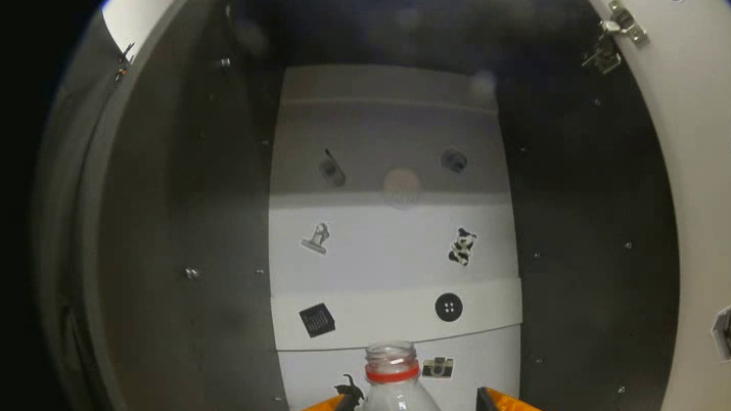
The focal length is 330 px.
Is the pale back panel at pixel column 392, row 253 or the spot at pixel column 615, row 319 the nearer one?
The nearer one is the spot at pixel column 615, row 319.

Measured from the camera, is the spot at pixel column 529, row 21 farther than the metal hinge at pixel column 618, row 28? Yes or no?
Yes

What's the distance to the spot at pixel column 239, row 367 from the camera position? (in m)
I'd estimate 0.225 metres.

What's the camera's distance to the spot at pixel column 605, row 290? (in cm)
Depth: 24.6 centimetres.

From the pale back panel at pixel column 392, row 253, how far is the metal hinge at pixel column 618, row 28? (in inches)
I get 16.1 inches.

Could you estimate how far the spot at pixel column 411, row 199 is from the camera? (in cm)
Roughly 44.3 centimetres from the viewpoint.

